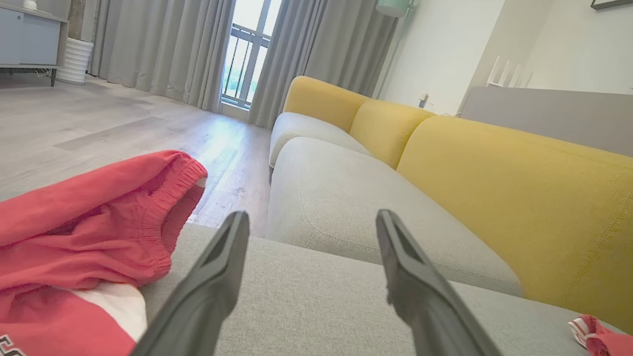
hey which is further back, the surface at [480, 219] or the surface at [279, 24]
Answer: The surface at [279, 24].
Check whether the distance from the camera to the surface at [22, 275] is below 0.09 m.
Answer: No.
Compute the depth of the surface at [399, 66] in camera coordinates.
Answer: About 3.15 m.
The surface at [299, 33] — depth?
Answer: About 3.51 m.
